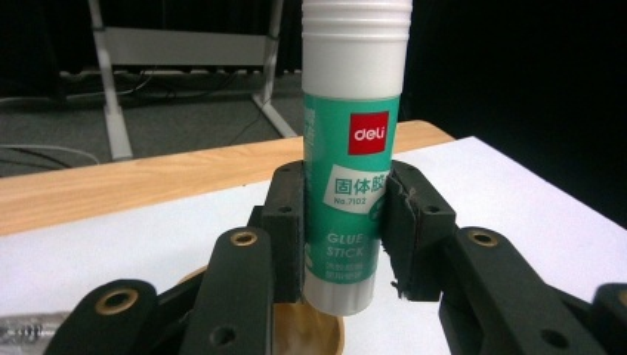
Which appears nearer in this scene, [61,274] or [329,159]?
[329,159]

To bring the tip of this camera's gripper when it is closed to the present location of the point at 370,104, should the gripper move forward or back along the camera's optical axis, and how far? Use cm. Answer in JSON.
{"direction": "back", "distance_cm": 3.3}

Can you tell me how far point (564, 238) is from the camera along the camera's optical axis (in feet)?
1.143

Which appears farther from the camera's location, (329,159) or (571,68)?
(571,68)

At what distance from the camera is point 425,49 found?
1.264 metres

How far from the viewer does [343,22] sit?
0.074 metres

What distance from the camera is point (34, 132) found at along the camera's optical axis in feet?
4.146

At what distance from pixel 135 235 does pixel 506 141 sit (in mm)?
1135

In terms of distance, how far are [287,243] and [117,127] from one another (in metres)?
1.514

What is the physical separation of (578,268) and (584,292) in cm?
3.2

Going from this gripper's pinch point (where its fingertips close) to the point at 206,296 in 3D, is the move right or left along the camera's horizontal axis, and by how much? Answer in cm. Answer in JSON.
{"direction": "left", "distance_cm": 2.7}

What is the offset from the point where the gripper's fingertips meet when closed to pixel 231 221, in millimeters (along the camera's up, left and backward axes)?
(-29, 80, -161)

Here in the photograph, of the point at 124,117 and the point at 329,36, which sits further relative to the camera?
the point at 124,117

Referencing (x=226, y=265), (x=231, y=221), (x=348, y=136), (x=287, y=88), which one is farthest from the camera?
(x=287, y=88)

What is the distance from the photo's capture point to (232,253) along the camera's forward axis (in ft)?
0.212

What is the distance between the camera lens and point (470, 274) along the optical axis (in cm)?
6.0

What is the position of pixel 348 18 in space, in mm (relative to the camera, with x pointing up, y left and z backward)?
(37, -8, -74)

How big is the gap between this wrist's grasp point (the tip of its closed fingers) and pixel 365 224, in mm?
22

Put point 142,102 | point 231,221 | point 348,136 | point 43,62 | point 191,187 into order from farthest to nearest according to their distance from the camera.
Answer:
1. point 142,102
2. point 43,62
3. point 191,187
4. point 231,221
5. point 348,136

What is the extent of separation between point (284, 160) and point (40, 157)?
1.239 m

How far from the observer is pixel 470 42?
3.649 feet

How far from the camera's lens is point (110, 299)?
58mm

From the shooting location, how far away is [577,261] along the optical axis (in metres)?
0.323

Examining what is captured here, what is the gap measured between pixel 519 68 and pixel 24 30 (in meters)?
1.768

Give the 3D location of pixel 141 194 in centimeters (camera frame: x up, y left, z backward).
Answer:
(-1.6, 16.4, -30.4)

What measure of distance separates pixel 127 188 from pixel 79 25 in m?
1.649

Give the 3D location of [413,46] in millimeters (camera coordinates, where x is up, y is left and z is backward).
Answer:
(534, -406, -1301)
